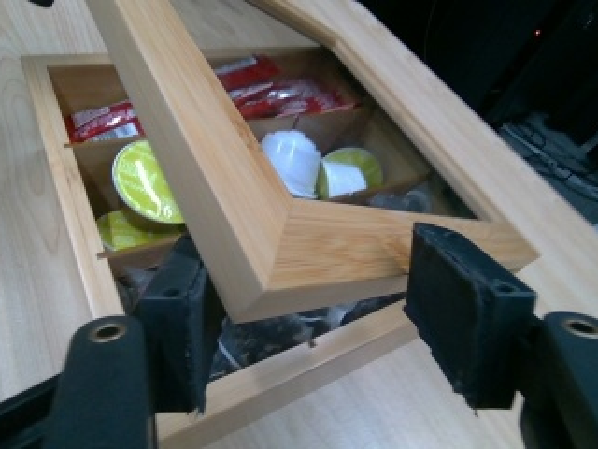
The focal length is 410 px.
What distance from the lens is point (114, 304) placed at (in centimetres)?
15.9

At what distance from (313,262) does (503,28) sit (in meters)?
1.632

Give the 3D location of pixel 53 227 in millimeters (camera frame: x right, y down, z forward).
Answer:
(-156, 2, 249)

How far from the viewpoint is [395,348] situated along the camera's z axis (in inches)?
10.51

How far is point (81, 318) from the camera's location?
0.222 metres

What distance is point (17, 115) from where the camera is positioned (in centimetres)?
29.5

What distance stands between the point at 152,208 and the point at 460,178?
194 mm

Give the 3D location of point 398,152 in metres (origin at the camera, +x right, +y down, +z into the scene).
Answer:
(0.070, -0.051, 0.291)

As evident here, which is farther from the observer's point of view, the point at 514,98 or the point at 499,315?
the point at 514,98

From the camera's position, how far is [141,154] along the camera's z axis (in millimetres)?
210

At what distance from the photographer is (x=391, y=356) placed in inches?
10.53

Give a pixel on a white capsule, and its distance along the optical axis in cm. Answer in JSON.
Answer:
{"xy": [294, 158], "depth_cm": 24.7}

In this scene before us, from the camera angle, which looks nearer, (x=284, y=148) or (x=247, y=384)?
(x=247, y=384)

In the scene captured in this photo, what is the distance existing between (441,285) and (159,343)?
0.177ft

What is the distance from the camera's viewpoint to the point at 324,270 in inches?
3.46

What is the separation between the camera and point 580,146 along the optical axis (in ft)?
6.394

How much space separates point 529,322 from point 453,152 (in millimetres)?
401

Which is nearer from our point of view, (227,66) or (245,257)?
(245,257)
